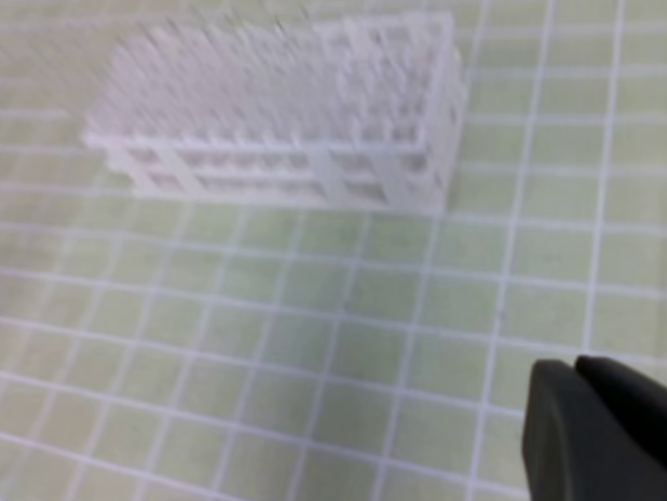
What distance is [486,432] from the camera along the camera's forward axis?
0.35 metres

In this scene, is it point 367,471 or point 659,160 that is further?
point 659,160

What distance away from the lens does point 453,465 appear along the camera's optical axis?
34.6cm

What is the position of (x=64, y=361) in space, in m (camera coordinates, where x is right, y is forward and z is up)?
(-0.187, 0.454, -0.077)

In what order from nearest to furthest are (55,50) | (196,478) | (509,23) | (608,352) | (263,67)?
(608,352), (196,478), (263,67), (509,23), (55,50)

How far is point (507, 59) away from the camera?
47.5 cm

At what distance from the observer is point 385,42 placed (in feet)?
1.39

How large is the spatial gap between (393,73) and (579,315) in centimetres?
18.0

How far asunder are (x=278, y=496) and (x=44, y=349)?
212 mm

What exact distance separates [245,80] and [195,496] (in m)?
0.27

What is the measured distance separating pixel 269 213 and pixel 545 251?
189 millimetres

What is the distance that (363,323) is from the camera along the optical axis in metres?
0.40

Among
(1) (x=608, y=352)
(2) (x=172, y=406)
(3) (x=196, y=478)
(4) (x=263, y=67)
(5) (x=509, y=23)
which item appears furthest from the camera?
(5) (x=509, y=23)

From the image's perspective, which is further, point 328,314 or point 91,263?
point 91,263

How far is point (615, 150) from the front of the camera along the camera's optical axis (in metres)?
0.41

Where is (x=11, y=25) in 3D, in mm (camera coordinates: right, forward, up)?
(-337, 694, 235)

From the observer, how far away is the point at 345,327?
40.5cm

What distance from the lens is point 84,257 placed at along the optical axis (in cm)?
49.8

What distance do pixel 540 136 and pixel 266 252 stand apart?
19.7cm

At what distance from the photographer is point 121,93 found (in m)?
0.47

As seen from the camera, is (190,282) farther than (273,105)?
Yes

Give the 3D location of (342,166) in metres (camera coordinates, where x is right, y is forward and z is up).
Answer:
(0.006, 0.407, 0.052)

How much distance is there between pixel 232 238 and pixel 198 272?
0.113 feet
